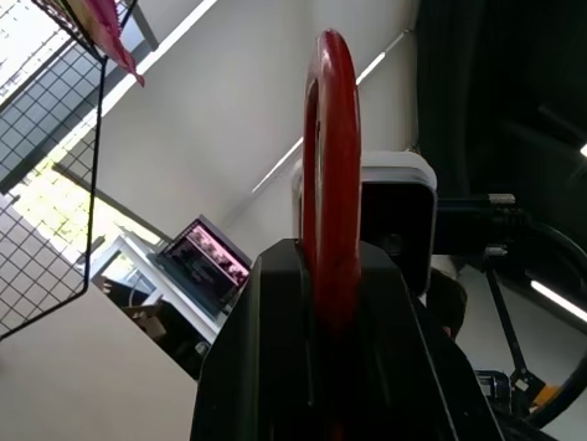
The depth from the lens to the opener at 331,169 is 6.8 centimetres.
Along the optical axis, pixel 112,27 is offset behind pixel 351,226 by 20.5 centimetres.
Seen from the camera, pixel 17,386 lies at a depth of 32.3 centimetres.
